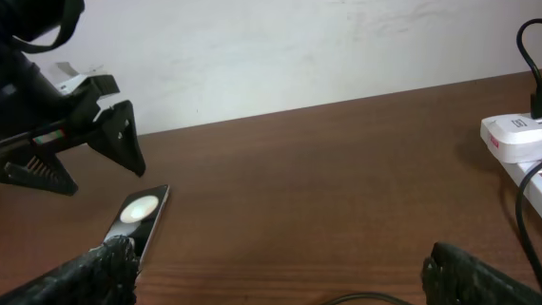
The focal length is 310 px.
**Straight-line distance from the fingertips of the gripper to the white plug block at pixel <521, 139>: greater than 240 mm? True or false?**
True.

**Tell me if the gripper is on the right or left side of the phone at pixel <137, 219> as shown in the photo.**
Right.

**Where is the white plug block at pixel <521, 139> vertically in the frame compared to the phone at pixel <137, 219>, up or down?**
Up.

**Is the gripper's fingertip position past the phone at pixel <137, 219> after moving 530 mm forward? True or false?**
True.

